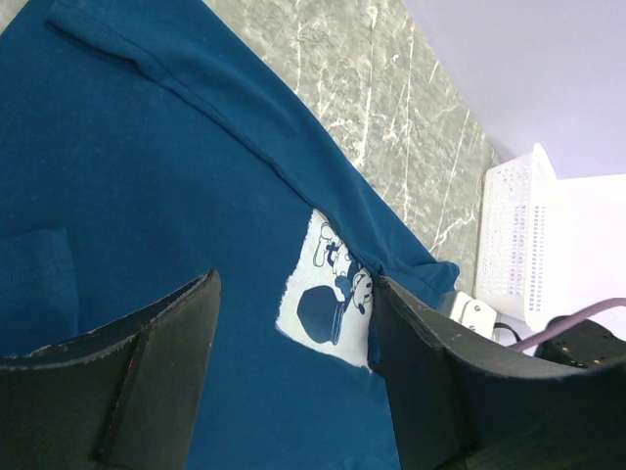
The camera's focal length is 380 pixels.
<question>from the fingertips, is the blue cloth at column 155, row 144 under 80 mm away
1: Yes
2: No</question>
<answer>2</answer>
